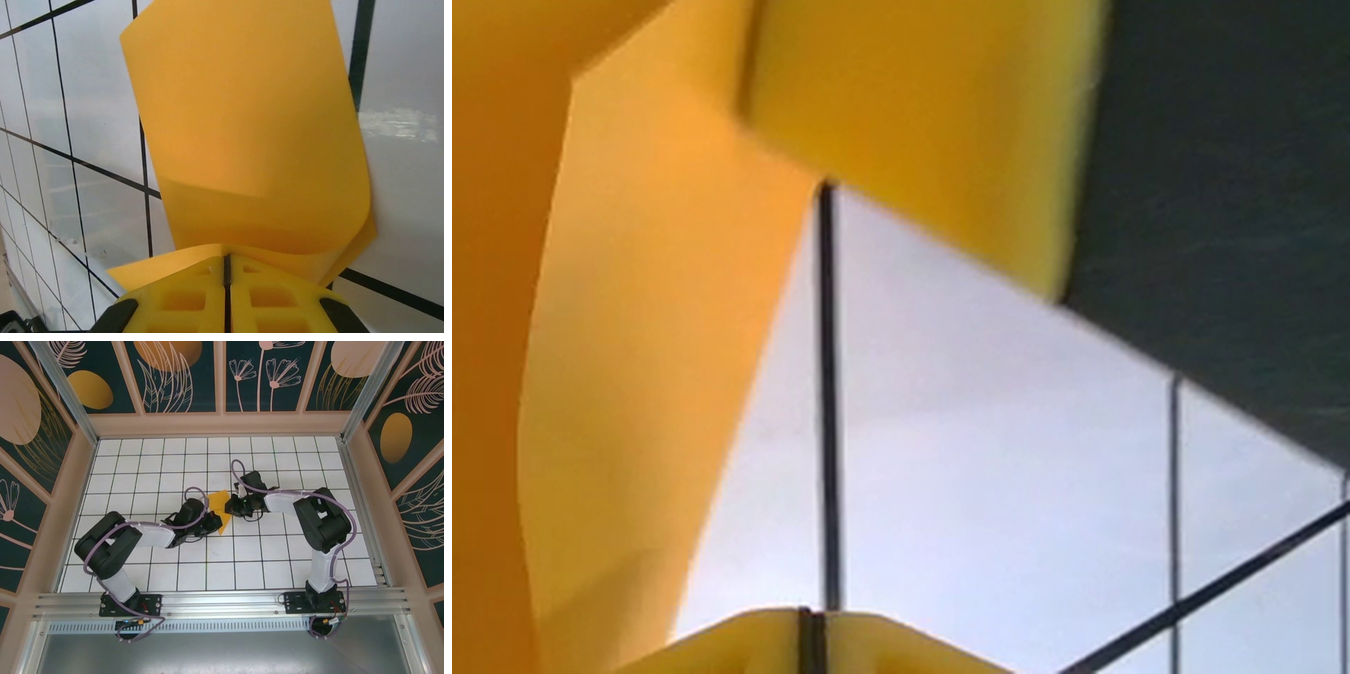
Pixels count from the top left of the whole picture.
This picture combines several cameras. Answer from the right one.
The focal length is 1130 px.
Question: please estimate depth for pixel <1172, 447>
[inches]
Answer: It's about 8.9 in away.

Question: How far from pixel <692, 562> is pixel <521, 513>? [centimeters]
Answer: Close to 2.5 cm.

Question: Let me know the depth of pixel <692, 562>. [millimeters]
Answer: Its depth is about 128 mm.

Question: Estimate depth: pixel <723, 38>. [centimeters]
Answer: Depth: 11.5 cm.

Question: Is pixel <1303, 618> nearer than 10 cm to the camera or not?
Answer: No

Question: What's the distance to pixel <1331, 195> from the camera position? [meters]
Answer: Approximately 0.087 m.

